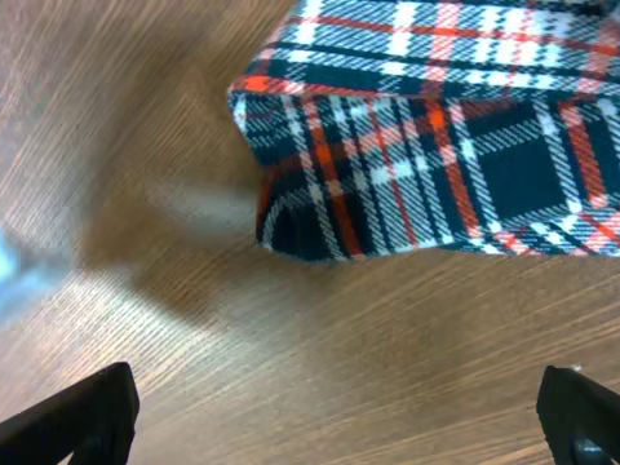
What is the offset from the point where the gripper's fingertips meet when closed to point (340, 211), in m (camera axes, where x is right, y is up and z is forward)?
(0.002, 0.042, 0.045)

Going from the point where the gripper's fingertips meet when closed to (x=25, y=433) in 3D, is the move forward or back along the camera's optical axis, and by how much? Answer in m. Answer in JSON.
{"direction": "back", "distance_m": 0.028}

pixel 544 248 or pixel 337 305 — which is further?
pixel 337 305

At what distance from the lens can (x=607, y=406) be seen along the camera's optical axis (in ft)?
0.224

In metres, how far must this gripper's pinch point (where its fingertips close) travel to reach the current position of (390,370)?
0.104

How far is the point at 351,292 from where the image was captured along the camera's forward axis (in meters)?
0.185

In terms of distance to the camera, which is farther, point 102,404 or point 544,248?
point 544,248

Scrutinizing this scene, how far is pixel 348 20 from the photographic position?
117 mm

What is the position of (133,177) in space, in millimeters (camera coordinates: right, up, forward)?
(-86, 27, 213)

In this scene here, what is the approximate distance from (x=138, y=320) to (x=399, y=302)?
0.154 metres

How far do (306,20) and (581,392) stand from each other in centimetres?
11.6

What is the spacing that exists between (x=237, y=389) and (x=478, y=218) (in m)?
0.169

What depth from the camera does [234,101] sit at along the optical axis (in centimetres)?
13.8

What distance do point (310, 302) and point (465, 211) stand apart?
9.3cm

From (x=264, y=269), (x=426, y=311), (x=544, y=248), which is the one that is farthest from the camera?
(x=264, y=269)

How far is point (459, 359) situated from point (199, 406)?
158 millimetres

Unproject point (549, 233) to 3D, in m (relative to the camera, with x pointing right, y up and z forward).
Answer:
(0.077, 0.000, 0.127)

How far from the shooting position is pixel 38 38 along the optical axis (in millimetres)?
208

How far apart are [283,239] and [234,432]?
0.501 feet

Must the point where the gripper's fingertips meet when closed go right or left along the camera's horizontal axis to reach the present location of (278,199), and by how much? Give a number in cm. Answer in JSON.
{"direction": "left", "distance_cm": 1.9}

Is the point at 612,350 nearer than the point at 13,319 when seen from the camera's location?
Yes

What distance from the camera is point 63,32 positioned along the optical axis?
201 mm

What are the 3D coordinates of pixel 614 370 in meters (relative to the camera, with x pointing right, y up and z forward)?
(0.116, -0.053, 0.149)

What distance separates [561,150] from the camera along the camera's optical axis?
0.364ft

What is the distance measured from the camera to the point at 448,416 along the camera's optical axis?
0.611ft

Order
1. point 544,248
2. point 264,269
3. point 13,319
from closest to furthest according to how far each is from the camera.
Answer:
point 544,248, point 264,269, point 13,319

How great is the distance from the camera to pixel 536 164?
115mm
